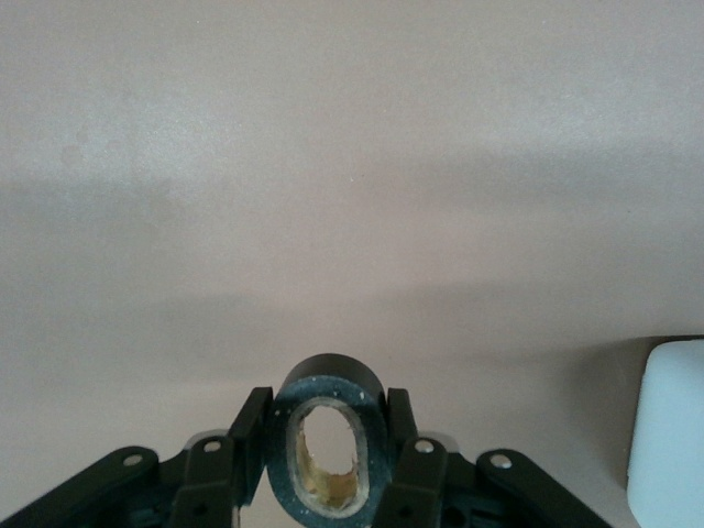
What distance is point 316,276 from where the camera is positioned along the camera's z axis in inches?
10.93

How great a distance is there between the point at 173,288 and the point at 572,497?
0.829 feet

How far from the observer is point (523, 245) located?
0.27 meters

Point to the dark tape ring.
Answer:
[328, 451]

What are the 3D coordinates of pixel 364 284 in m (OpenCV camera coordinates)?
(0.006, 0.010, 0.278)

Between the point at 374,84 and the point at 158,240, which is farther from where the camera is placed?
the point at 158,240

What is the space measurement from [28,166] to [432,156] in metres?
0.25

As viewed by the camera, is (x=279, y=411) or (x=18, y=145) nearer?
(x=279, y=411)

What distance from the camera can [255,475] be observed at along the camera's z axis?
13.4 centimetres

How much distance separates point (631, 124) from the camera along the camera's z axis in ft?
0.84

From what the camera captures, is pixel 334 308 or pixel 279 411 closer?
pixel 279 411

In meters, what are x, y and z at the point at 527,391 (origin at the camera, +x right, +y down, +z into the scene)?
(0.120, 0.085, 0.295)

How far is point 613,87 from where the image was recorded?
252mm

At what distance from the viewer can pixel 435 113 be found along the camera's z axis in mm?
255

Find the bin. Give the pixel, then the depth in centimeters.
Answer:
[671, 430], 25.8 centimeters

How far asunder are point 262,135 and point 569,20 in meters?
0.19

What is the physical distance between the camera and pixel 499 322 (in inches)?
11.18

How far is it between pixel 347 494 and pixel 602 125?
25.0 centimetres

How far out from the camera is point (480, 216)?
0.881 feet
